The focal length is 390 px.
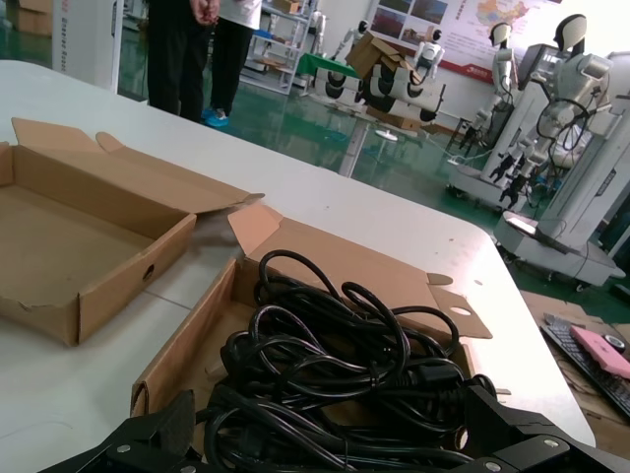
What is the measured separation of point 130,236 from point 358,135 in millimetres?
1609

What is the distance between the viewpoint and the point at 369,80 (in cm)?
167.7

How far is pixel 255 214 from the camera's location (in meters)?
0.495

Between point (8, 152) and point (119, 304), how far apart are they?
10.21 inches

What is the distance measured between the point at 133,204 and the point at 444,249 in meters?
0.516

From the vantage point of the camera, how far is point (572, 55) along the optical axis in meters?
2.129

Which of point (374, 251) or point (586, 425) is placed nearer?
point (586, 425)

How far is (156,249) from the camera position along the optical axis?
37.0cm

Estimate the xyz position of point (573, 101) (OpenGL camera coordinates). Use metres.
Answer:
(1.352, 0.719, -2.009)

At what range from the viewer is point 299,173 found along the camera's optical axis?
2.638ft

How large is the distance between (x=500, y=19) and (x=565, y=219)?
3333 mm

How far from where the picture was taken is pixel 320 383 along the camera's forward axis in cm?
28.6

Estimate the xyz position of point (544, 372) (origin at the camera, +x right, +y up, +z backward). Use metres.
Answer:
(0.281, -0.166, -0.471)

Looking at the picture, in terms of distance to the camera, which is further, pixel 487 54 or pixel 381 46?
pixel 487 54

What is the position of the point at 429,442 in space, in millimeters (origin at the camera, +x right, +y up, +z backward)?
(89, -162, -303)

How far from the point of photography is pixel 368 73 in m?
1.676

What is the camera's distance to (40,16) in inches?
144.34

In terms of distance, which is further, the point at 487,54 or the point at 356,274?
the point at 487,54

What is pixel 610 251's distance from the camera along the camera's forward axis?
263.8cm

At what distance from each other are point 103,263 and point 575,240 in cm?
244.0

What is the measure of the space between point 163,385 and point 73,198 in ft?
0.980

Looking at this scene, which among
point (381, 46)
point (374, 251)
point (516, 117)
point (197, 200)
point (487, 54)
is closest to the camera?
point (197, 200)

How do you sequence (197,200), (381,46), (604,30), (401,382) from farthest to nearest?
(604,30) → (381,46) → (197,200) → (401,382)
